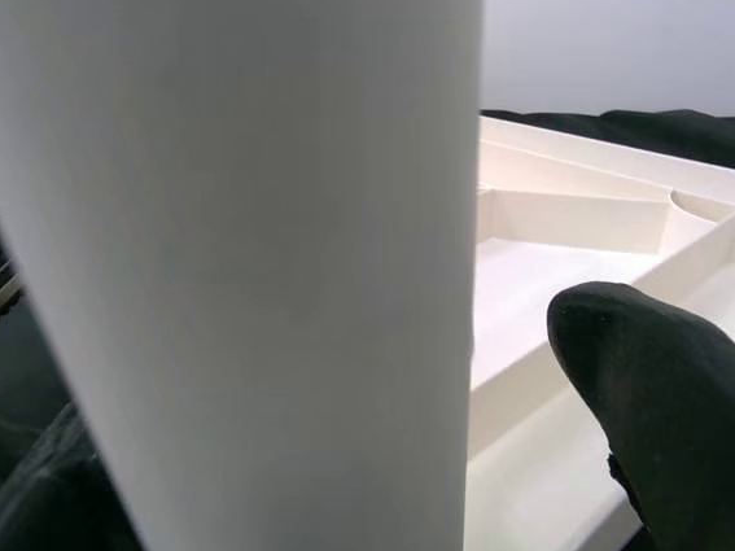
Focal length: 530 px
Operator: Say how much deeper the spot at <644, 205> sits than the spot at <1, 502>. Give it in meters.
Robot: 0.199 m.
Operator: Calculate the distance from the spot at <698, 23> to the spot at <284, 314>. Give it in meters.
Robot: 0.522 m.
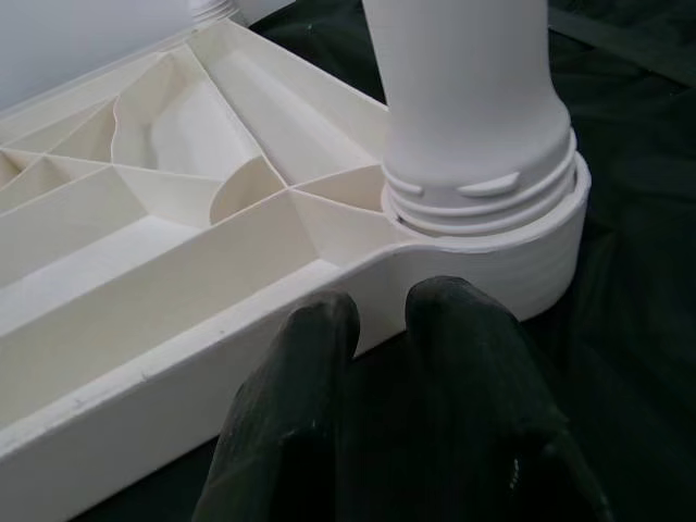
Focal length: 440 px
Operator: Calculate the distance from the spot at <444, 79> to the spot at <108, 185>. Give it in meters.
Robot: 0.165 m.
